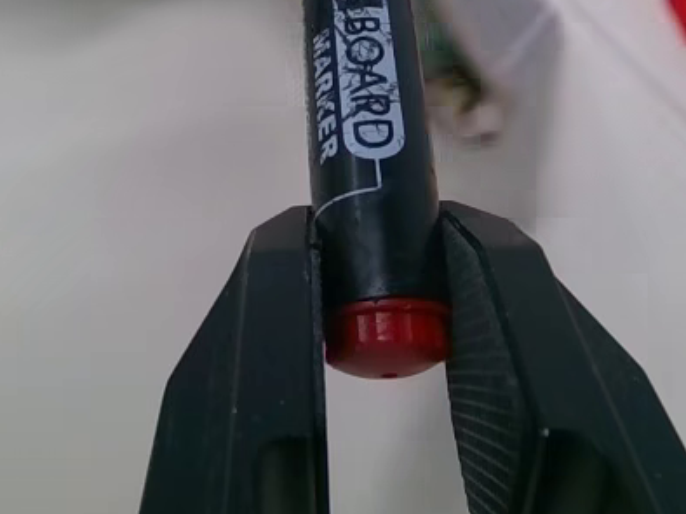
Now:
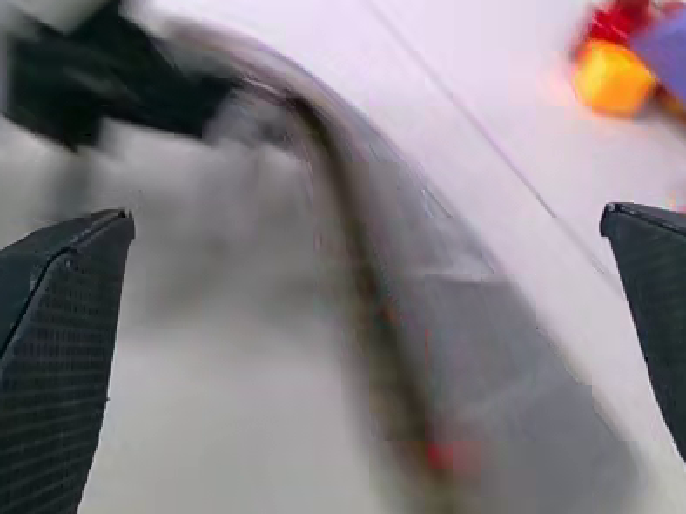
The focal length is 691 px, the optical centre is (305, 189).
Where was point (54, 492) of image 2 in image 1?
on the gripper
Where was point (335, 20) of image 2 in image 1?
out of view
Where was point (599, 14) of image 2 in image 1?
out of view
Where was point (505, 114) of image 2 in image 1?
out of view
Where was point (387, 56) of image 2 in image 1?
out of view
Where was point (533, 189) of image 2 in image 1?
out of view
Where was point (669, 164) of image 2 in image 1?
out of view
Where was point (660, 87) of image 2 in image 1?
out of view
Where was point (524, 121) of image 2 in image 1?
out of view
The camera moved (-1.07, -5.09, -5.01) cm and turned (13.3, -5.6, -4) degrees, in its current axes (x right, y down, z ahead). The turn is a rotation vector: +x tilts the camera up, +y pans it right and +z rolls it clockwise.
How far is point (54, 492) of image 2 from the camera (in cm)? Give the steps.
Match in image 1: it moves with the camera, so can't triangulate
Depth by eye ≈ 7.1 cm
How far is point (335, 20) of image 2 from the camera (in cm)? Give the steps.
Match in image 1: out of view, so can't triangulate
Depth by eye ≈ 45.9 cm
